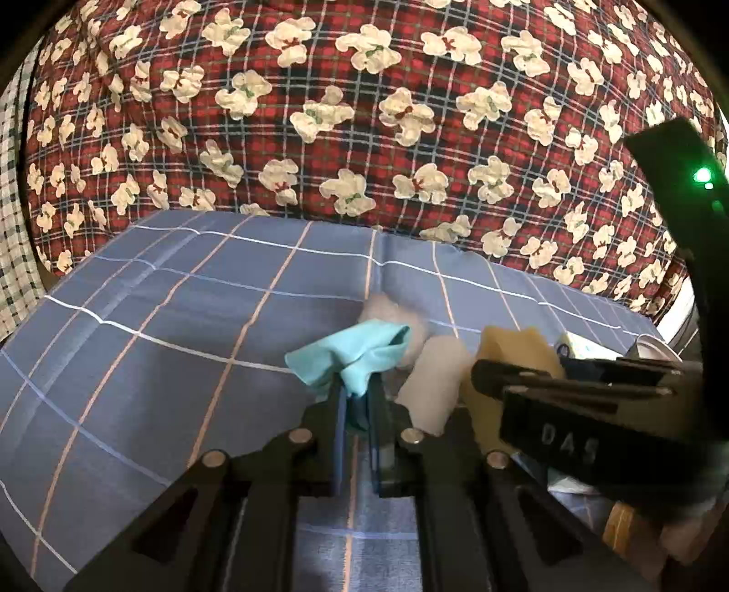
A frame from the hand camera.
From where this photo was taken, how far away is the red plaid quilt near x=365, y=114? Roughly is fine. Use a full sentence.
The red plaid quilt near x=365, y=114 appears at a camera distance of 28cm.
depth of the blue checked bed sheet near x=160, y=342
Roughly is fine. Use a full sentence.
From where the picture was taken, the blue checked bed sheet near x=160, y=342 is about 17cm away.
Farther one, the spot at x=155, y=508 or the spot at x=358, y=137? Use a full sentence.
In terms of distance to the camera, between the spot at x=155, y=508 and the spot at x=358, y=137 the larger belongs to the spot at x=358, y=137.
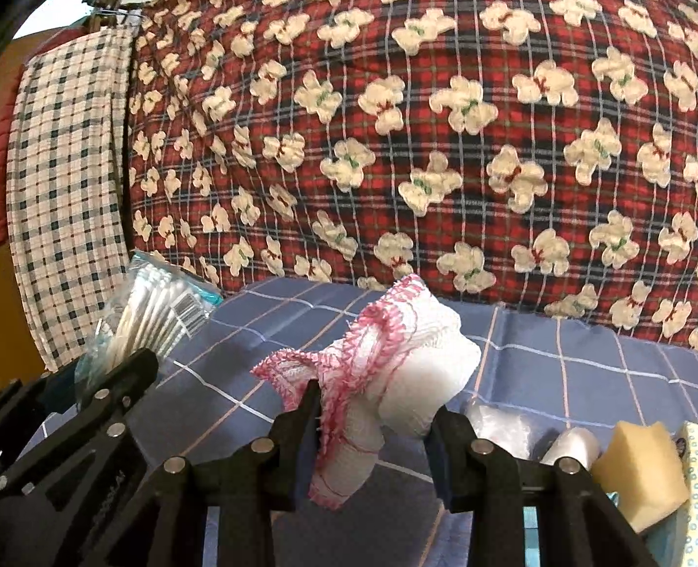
From where this photo was taken, how far away is the spot at x=445, y=244? Roughly is fine. Use a full sentence.
The spot at x=445, y=244 appears at a camera distance of 36cm.
depth of the spot at x=321, y=121
Roughly is fine. Use a full sentence.
From where the picture was taken, the spot at x=321, y=121 is about 36cm away.
Farther one, the spot at x=546, y=355 or the spot at x=323, y=248? Use a full sentence.
In terms of distance to the camera, between the spot at x=546, y=355 and the spot at x=323, y=248 the larger belongs to the spot at x=323, y=248.
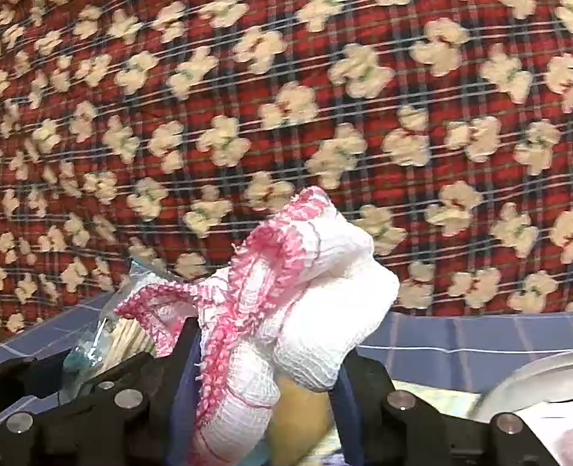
From where this photo was taken, how far away is the spot at x=399, y=78? Roughly is fine. Use a full sentence.
The spot at x=399, y=78 appears at a camera distance of 42cm.
depth of the spot at x=214, y=397
Roughly is fine. Use a full sentence.
From where the picture was taken, the spot at x=214, y=397 is about 10cm away.
Farther one, the spot at x=355, y=324 or the spot at x=214, y=232? Use a full sentence.
In terms of distance to the camera, between the spot at x=355, y=324 and the spot at x=214, y=232 the larger belongs to the spot at x=214, y=232.
